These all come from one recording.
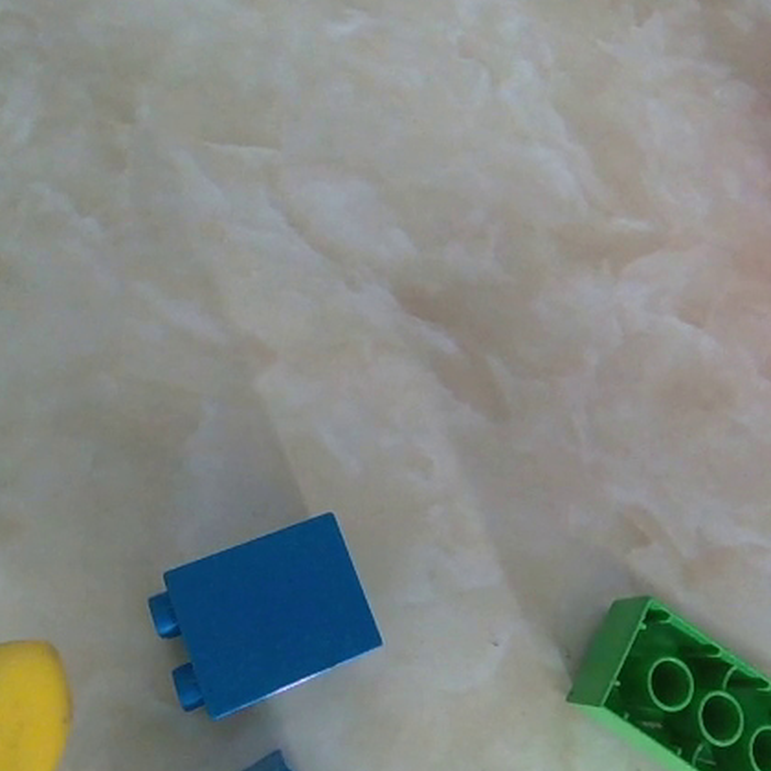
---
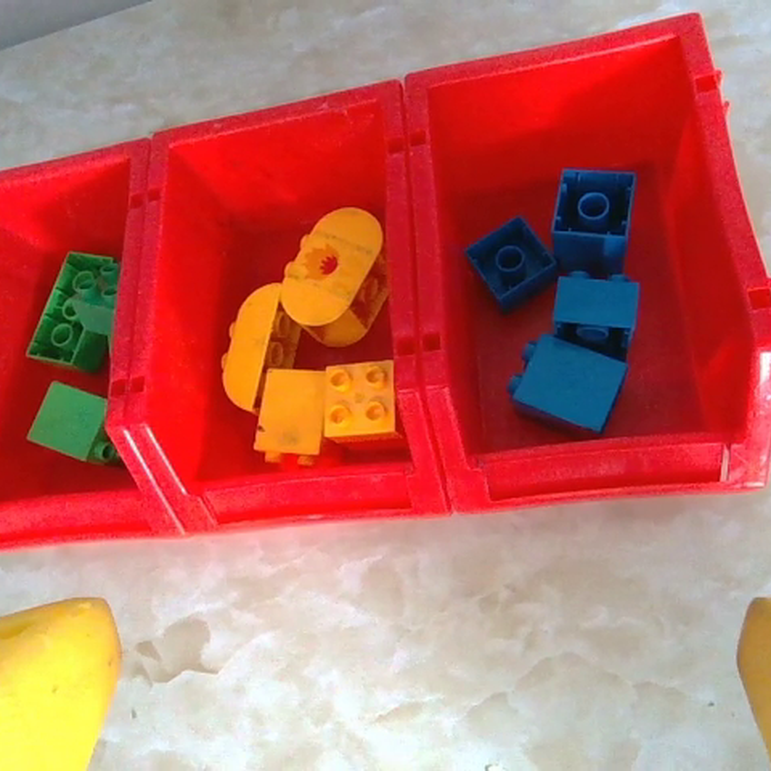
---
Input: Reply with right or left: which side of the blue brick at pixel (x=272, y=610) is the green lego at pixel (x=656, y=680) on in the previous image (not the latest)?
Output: Right
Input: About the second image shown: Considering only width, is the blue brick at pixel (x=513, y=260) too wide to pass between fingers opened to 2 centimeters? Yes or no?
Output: Yes
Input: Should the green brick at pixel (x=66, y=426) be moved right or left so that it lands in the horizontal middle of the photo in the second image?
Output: Right
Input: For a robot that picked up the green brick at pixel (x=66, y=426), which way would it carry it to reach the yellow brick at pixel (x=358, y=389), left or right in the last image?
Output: Right
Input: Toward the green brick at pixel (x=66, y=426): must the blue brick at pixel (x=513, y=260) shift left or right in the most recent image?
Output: Left
